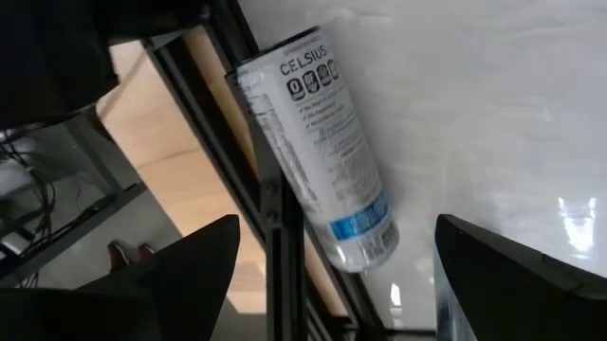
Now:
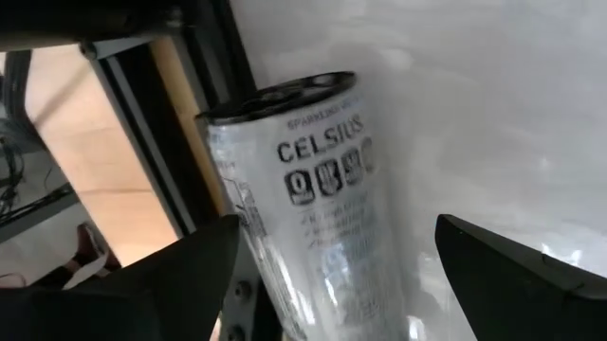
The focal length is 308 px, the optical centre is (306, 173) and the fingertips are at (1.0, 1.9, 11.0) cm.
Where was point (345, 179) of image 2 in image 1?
[320, 82]
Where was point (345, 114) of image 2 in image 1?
[315, 45]
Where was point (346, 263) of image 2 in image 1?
[332, 137]
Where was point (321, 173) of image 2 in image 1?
[306, 79]
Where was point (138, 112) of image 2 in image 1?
[183, 84]
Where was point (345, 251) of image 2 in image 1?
[329, 128]
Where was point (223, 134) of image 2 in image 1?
[247, 68]
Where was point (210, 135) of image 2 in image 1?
[238, 75]
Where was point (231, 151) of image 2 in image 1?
[253, 77]
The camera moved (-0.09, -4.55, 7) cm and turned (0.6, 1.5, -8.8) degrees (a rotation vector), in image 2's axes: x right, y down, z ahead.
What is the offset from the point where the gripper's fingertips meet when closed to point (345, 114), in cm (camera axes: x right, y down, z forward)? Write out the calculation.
In image 1: (315, 45)
Lens distortion: small
With the camera's turn undone = (315, 45) rotated by (-0.6, -1.5, 8.8) degrees = (326, 51)
Shift in y = 51 − 114 = -63 px
Pixels from centre = 51 − 173 = -122 px
Depth = (focal length × move down − pixels from centre × move ahead) / shift = (308 × (-4.55) − (-122) × 7) / (-63) = (-1401.4 − (-854)) / (-63) = -547.4 / (-63) = 8.7 cm
Right of the camera = (x − centre x) × depth / focal length = (345 − 306) × 8.7 / 308 = 1.1 cm
Down from the camera = (y − centre y) × depth / focal length = (114 − 173) × 8.7 / 308 = -1.7 cm
Offset = (right, down, depth) − fingertips = (1.1, -1.7, 8.7) − (1.0, 1.9, 11.0) = (0.1, -3.6, -2.3) cm
Between the fingers? no
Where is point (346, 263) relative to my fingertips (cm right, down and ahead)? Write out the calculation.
In image 1: (332, 137)
Lens distortion: small
With the camera's turn undone = (332, 137) rotated by (-0.6, -1.5, 8.8) degrees = (329, 144)
Shift in y = 144 − 263 = -119 px
Pixels from centre = 144 − 173 = -29 px
Depth = (focal length × move down − pixels from centre × move ahead) / shift = (308 × (-4.55) − (-29) × 7) / (-119) = (-1401.4 − (-203)) / (-119) = -1198.4 / (-119) = 10.1 cm
Right of the camera = (x − centre x) × depth / focal length = (346 − 306) × 10.1 / 308 = 1.3 cm
Down from the camera = (y − centre y) × depth / focal length = (263 − 173) × 10.1 / 308 = 3.0 cm
Offset = (right, down, depth) − fingertips = (1.3, 3.0, 10.1) − (1.0, 1.9, 11.0) = (0.3, 1.1, -0.9) cm
Between the fingers? yes
